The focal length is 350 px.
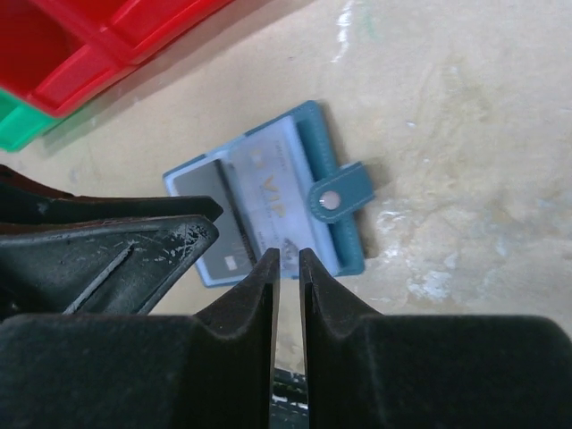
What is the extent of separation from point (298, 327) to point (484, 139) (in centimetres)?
17.7

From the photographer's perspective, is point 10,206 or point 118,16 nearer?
point 10,206

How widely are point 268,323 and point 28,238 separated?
0.108m

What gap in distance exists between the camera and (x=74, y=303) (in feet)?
0.467

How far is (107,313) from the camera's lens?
0.150m

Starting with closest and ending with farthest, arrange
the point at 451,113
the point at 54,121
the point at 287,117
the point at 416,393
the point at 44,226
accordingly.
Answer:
1. the point at 416,393
2. the point at 44,226
3. the point at 451,113
4. the point at 287,117
5. the point at 54,121

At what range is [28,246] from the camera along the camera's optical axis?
0.134m

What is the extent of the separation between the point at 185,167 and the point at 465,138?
188 millimetres

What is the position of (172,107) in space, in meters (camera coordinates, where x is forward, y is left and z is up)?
(0.266, 0.091, 0.085)

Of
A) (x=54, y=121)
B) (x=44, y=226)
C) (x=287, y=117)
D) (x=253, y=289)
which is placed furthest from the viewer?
(x=54, y=121)

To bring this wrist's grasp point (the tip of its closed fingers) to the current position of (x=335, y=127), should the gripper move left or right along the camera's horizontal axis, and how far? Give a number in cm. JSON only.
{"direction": "right", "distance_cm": 2.6}

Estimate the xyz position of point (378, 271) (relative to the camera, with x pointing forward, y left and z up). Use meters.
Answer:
(0.213, -0.052, -0.031)

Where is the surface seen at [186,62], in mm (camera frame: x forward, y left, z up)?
(245, 74, 111)

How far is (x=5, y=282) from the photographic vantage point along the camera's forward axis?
138 millimetres

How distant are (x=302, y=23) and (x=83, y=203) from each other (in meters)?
0.151

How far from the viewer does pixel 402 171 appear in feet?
0.615

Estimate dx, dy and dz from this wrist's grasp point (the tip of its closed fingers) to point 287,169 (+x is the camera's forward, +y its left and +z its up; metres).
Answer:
(0.054, 0.001, 0.045)

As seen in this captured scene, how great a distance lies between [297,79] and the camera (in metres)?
0.204

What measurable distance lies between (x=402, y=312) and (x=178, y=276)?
0.134 meters

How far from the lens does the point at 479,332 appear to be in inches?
1.31

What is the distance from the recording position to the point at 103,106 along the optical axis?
312mm

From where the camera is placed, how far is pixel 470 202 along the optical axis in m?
0.174

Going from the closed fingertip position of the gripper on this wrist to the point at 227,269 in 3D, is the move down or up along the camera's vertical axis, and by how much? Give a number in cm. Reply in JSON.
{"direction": "down", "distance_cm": 2.2}

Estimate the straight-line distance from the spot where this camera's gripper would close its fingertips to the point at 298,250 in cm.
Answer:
6.9

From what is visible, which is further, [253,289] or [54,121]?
[54,121]

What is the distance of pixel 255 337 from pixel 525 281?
0.163 metres
